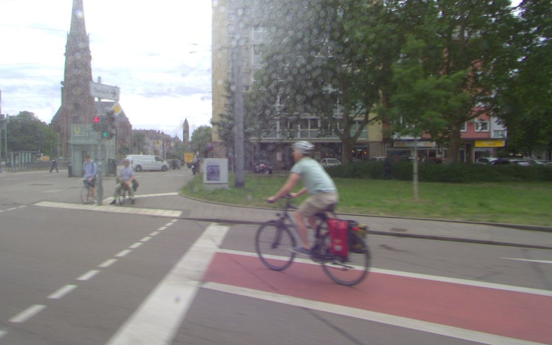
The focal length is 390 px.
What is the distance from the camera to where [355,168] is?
3061 cm

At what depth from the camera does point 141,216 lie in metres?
11.7

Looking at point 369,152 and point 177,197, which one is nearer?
point 177,197

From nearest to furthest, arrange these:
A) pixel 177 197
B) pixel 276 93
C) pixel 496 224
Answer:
pixel 496 224 → pixel 177 197 → pixel 276 93

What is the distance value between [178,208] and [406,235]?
24.0ft

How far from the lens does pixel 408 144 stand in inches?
1874

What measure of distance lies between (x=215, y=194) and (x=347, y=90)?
2030 cm

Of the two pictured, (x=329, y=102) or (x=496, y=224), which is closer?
(x=496, y=224)

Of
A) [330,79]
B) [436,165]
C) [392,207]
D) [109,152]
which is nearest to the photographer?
[392,207]

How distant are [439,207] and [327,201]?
29.2ft

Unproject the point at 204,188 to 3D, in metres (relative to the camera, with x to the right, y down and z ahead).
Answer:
(-3.29, 0.71, 17.51)

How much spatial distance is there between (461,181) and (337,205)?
2305 cm

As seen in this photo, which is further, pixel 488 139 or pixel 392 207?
pixel 488 139

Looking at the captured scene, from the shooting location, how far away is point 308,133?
4512 cm

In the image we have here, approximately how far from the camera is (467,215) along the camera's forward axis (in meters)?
11.5

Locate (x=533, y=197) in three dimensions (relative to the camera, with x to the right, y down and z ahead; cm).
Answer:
(1096, 101, 1801)

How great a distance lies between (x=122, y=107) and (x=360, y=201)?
964cm

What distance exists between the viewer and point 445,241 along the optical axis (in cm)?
837

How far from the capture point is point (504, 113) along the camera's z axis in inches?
1051

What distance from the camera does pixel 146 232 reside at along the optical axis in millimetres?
8778

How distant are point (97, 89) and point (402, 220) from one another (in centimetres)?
1072

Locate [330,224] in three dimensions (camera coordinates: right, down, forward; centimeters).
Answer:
(69, 64, 515)

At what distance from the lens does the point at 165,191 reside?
17.8 metres
